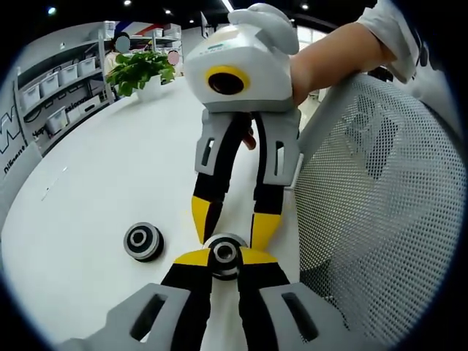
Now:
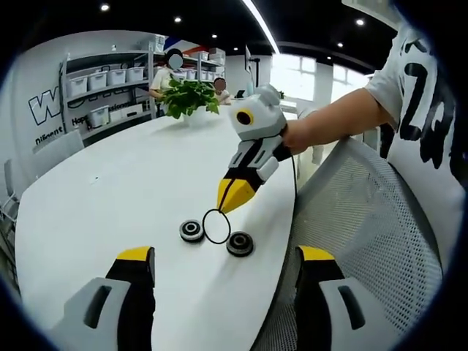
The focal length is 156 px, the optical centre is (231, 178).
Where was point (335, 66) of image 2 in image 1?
[299, 28]
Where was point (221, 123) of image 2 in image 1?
[180, 92]
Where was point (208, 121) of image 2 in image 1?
[164, 93]
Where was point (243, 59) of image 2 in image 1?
[199, 29]
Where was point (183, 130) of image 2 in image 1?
[136, 107]
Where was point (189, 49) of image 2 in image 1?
[142, 29]
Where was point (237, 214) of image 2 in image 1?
hidden
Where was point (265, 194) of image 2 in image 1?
[246, 160]
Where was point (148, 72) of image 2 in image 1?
[101, 61]
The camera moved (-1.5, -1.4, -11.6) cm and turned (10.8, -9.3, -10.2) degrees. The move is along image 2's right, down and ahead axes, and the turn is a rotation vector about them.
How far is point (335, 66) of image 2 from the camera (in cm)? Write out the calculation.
Same point in image 1: (299, 28)
Lens distortion: too large to triangulate
Estimated depth ≈ 324.3 cm
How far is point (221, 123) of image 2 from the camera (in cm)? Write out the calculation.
Same point in image 1: (180, 92)
Lens distortion: too large to triangulate
Estimated depth ≈ 92.7 cm
